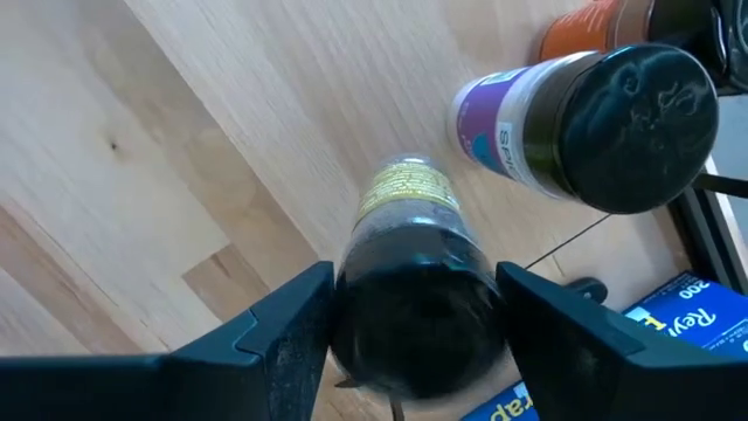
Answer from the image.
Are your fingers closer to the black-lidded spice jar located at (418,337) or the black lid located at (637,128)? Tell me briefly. The black-lidded spice jar — that one's closer.
